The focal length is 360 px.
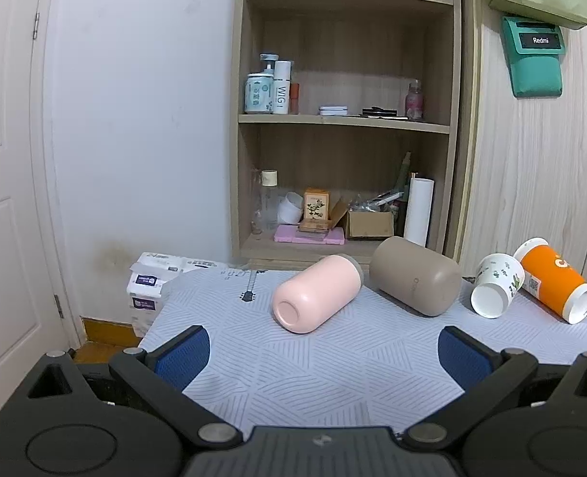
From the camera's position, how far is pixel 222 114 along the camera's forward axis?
3.510 ft

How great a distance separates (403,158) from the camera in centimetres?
98.7

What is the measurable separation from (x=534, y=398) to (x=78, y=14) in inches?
60.29

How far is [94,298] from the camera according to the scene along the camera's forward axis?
52.73 inches

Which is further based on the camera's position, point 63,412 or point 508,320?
point 508,320

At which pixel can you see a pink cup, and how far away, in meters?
[316,292], 0.375 meters

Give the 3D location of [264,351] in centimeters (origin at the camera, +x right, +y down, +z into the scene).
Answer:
(-3.1, 11.4, 35.2)

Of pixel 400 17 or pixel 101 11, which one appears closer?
pixel 400 17

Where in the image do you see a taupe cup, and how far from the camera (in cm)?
[416, 280], 39.8 cm

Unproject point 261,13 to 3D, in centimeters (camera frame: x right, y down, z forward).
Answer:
(-9.6, -59.7, 81.6)

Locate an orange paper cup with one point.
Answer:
(556, 283)

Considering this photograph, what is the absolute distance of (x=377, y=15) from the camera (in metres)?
0.782

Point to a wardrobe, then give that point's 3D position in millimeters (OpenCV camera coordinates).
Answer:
[556,165], at (580, -167, 629)

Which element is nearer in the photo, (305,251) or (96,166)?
(305,251)

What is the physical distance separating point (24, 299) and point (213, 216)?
31.58 inches

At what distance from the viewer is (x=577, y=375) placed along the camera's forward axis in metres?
0.063

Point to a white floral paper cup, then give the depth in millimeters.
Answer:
(496, 285), 392 millimeters

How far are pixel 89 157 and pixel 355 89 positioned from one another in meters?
0.954

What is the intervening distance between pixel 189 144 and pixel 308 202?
45.6 centimetres

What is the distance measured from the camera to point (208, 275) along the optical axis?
511 mm

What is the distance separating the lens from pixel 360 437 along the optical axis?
0.185ft

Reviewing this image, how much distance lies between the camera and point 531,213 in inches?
26.44
